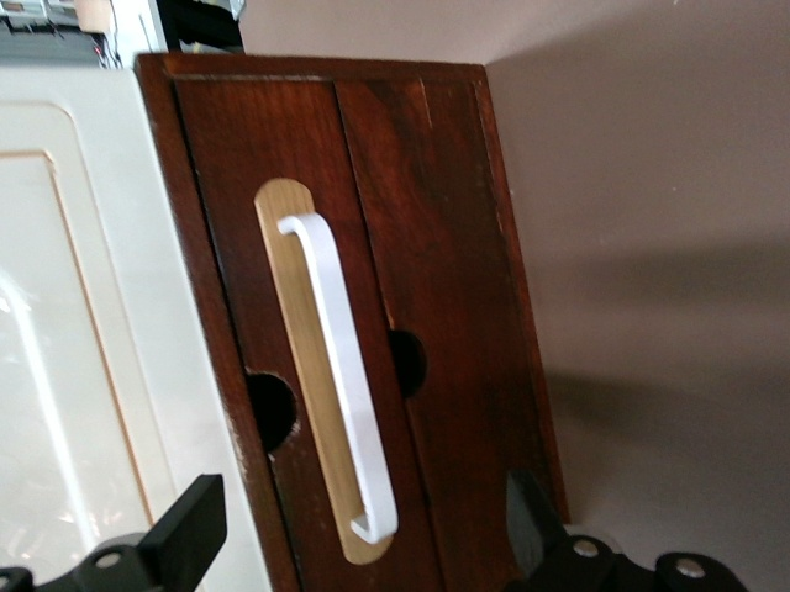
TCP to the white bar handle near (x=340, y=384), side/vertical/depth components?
1.4 cm to the left, 0.6 cm up and 5.8 cm forward to reach the white bar handle near (x=340, y=384).
